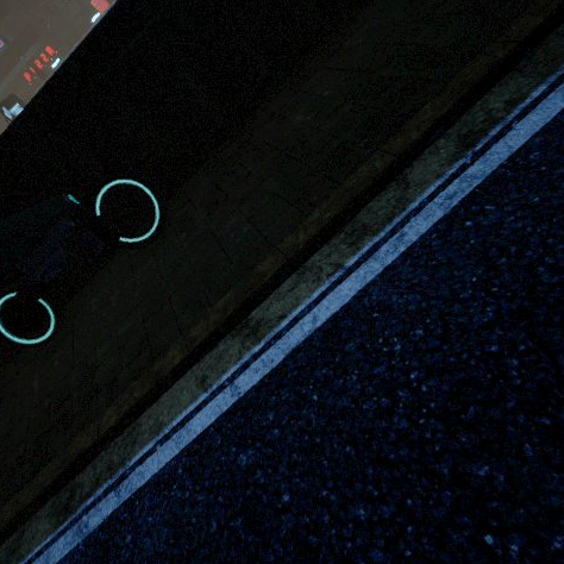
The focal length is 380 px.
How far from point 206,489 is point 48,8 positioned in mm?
59217

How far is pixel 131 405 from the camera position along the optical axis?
138 inches

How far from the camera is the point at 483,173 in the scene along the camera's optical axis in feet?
9.00

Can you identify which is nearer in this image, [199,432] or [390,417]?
[390,417]

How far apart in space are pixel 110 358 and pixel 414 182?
3650mm

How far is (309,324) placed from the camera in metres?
2.83

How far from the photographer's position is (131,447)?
3.17 metres

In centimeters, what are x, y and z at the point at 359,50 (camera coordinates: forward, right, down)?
(503, 94, -280)

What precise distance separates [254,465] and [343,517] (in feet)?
2.30

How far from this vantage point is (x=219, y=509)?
2.32 meters

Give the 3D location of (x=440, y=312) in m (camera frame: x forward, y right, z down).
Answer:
(2.29, 0.94, 0.19)

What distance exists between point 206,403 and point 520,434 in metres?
2.13

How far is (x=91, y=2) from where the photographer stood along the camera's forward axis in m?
46.5

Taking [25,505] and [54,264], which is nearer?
[25,505]

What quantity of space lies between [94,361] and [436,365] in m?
3.96

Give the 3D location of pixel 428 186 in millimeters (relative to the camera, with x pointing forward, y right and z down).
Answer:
(2971, 1092, -698)

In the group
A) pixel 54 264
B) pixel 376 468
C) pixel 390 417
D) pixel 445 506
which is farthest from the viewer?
pixel 54 264

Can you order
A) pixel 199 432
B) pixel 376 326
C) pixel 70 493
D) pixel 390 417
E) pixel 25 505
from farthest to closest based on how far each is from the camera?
1. pixel 25 505
2. pixel 70 493
3. pixel 199 432
4. pixel 376 326
5. pixel 390 417

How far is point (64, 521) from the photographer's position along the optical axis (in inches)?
122

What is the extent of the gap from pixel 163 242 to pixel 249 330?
2645 millimetres

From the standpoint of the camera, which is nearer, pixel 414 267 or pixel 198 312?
pixel 414 267

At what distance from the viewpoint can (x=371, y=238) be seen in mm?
2990

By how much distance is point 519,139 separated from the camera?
2739mm
